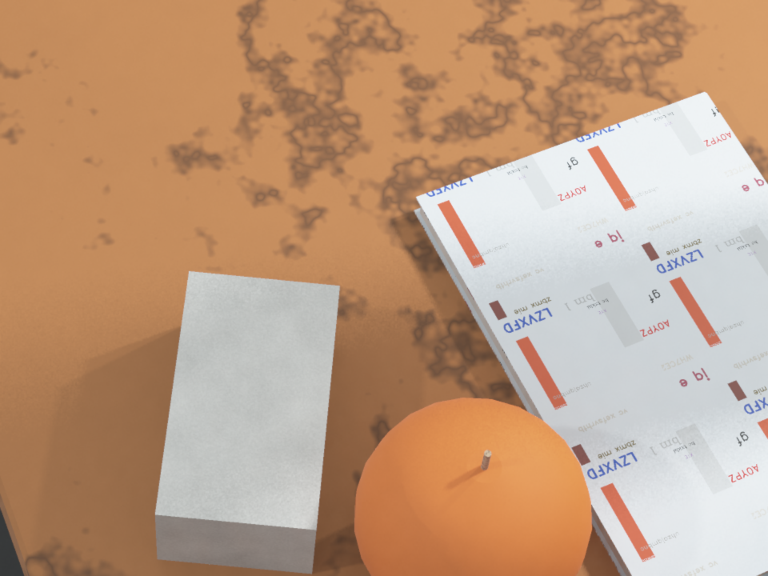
Estimate the camera's range to the spot at (613, 206). Answer in a sentence.
I'd say 871mm.
In this picture, how far from the camera is the block at (247, 423)? Tell me briefly.
Approximately 778mm.
How far does the spot at (548, 497) sit from the block at (247, 423)? Answer in a sentence.
I'd say 116mm.
Compute the norm of the vector from the spot at (591, 342) to the spot at (160, 67). Tell me briefly.
roughly 217mm
Can you tell how far the spot at (587, 276) is from the camera? Tell me briefly.
About 853mm from the camera.
farther from camera: the spot at (548, 497) or the spot at (160, 67)? Answer in a sentence.
That would be the spot at (160, 67).
What is the true 3D distance from the spot at (587, 276) to the spot at (680, 553)? Tell me briefly.
~121mm
How far from the camera would you say the spot at (591, 342) is? Tell me briefly.
Looks like 837mm.
